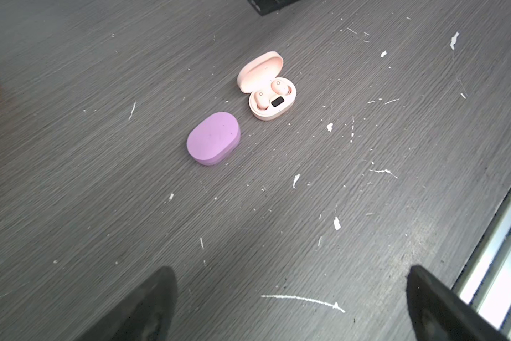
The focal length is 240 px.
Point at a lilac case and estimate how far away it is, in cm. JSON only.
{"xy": [214, 137], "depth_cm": 25.4}
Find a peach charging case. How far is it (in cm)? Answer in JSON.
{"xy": [259, 73], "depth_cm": 28.0}
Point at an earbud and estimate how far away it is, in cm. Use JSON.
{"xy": [280, 88], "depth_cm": 28.5}
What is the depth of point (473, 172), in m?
0.277
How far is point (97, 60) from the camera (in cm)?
31.9
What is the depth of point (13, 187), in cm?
25.5
